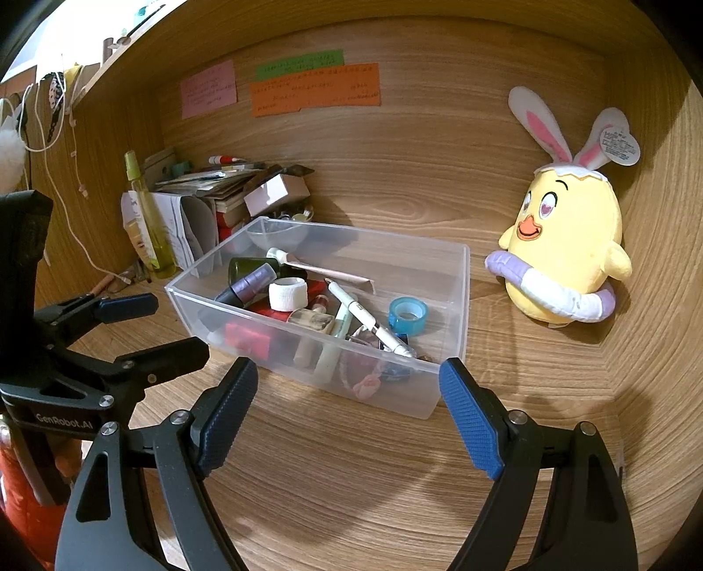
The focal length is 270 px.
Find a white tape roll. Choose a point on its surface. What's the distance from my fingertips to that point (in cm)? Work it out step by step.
Where the fingertips would meet: at (348, 367), depth ≈ 12.9 cm
White tape roll: at (288, 295), depth ≈ 25.8 cm
Ahead = object depth − fingertip depth = 25.8 − 12.9 = 12.9 cm
Right of the fingertips ≈ -5.7 cm
Down from the fingertips ≈ -3.3 cm
Distance = √(ahead² + right² + down²) = √(12.9² + (-5.7)² + (-3.3)²) = 14.5 cm
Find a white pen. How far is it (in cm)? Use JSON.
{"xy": [360, 316], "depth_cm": 25.1}
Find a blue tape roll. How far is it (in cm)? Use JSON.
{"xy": [407, 315], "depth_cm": 27.3}
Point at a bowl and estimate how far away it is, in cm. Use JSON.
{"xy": [277, 236], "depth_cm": 33.5}
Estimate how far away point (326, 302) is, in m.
0.29
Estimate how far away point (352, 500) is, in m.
0.14
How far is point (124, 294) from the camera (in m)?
0.35
